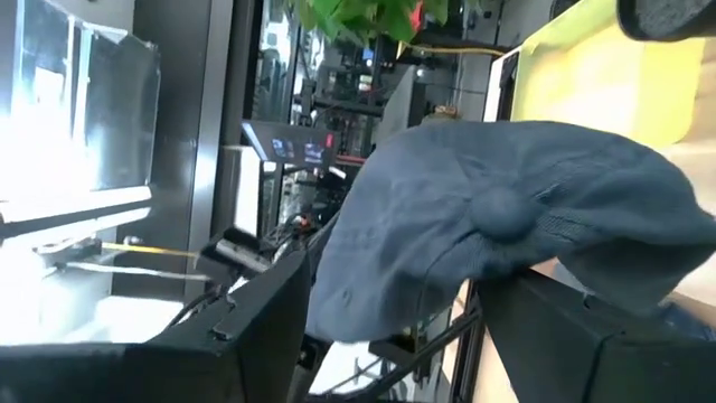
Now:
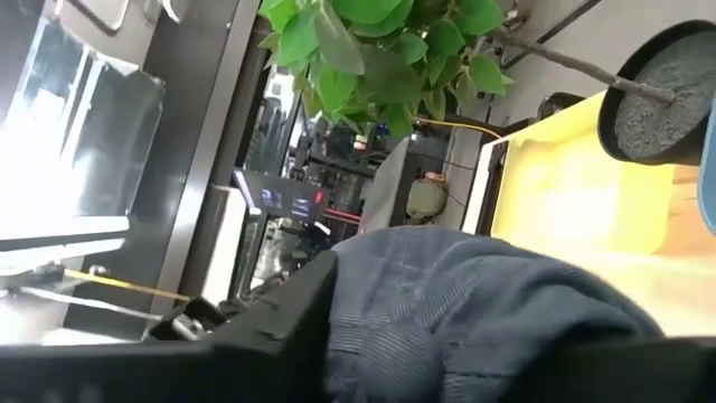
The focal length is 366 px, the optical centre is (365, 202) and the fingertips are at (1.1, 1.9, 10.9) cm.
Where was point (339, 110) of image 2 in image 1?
[335, 16]
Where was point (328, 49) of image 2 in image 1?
out of view
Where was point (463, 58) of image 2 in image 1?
out of view
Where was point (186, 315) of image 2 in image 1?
[226, 239]
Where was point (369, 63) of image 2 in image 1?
out of view
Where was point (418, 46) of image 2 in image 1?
out of view
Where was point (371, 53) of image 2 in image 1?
out of view
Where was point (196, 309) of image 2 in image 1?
[233, 236]
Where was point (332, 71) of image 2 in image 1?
out of view
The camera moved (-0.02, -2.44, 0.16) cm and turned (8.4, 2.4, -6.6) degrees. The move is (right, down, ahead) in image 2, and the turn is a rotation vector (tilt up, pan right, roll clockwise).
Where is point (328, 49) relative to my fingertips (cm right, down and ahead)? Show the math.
Same point in image 1: out of view, so can't triangulate
Depth by eye ≈ 20.2 cm
Right of the camera = (x − centre x) × depth ÷ focal length = (328 − 365) × 20.2 ÷ 366 = -2.0 cm
Down from the camera = (y − centre y) × depth ÷ focal length = (49 − 202) × 20.2 ÷ 366 = -8.4 cm
Offset = (right, down, depth) − fingertips = (-2.0, -8.4, 20.2) − (1.1, 1.9, 10.9) = (-3.1, -10.3, 9.3) cm
Between the fingers? no
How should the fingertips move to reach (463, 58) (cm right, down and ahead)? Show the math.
Same point in image 1: out of view, so can't triangulate
Depth by eye ≈ 24.0 cm
Right of the camera = (x − centre x) × depth ÷ focal length = (463 − 365) × 24.0 ÷ 366 = 6.4 cm
Down from the camera = (y − centre y) × depth ÷ focal length = (58 − 202) × 24.0 ÷ 366 = -9.4 cm
Offset = (right, down, depth) − fingertips = (6.4, -9.4, 24.0) − (1.1, 1.9, 10.9) = (5.3, -11.3, 13.1) cm
Between the fingers? no
